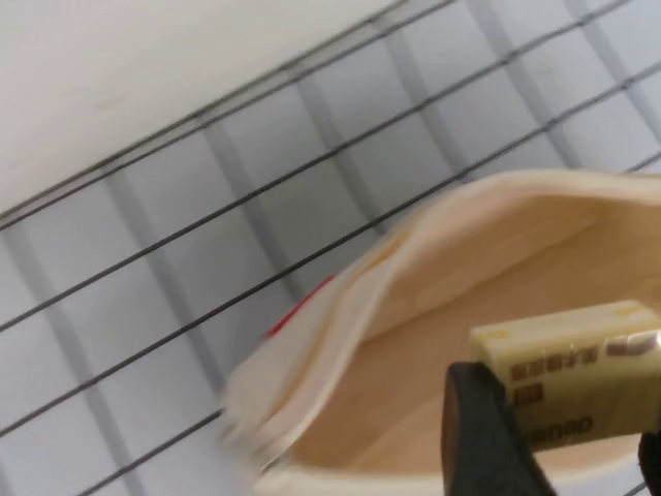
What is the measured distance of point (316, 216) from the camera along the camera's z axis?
0.306 metres

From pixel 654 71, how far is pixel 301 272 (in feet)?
0.703

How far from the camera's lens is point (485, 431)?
0.286 feet

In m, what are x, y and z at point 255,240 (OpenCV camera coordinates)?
(-0.035, -0.008, 0.303)

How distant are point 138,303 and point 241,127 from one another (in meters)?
0.100

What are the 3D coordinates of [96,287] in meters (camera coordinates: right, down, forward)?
(-0.108, 0.015, 0.296)

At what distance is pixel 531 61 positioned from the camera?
330 mm

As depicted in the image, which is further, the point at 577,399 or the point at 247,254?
the point at 247,254

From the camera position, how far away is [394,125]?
31.8cm

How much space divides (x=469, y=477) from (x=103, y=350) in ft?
0.804

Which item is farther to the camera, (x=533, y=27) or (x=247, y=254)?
(x=533, y=27)

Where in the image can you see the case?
(455, 279)

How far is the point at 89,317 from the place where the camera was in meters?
0.292

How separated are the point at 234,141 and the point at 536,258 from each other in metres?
0.155

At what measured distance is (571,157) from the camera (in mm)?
317

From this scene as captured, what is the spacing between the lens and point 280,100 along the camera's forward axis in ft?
1.042

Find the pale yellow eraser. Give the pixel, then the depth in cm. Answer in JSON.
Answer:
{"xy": [572, 367], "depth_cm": 11.1}

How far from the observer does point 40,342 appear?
0.289m
